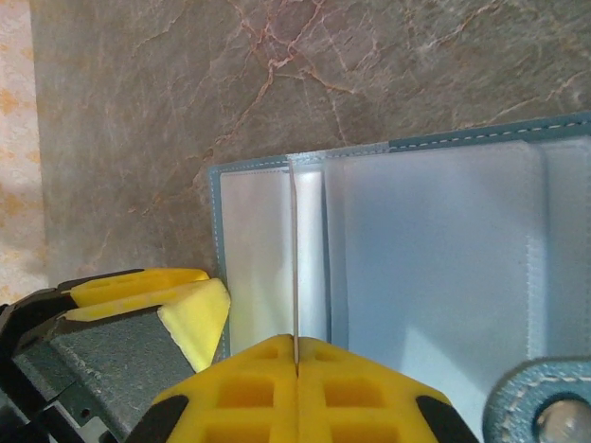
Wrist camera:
**How far would I have to move to get from the thin pale leaf at pixel x=295, y=267 to the point at x=184, y=409 in a straight line?**
About 3.1 inches

**How far would I have to move to get from the point at x=15, y=112 to the point at x=519, y=147 in a straight line?**
About 24.9 inches

**How far would I have to move to get from the point at x=379, y=48 to the point at x=235, y=167 in a straight line?**
About 3.3 inches

**How far would I have to move to get from the point at x=136, y=209 to the point at x=503, y=137 in a straight line?**
About 9.2 inches

**What depth would a depth sensor at the camera report for the thin pale leaf at pixel x=295, y=267?**
About 5.4 inches

**Which sits in front relative to the camera, the point at x=235, y=167 or the point at x=379, y=48?**
The point at x=379, y=48

**The point at x=136, y=209 or the point at x=184, y=409, farther from camera?**
The point at x=136, y=209

**Tell me the distance from the viewpoint to the point at x=519, y=147.**
About 3.3 inches

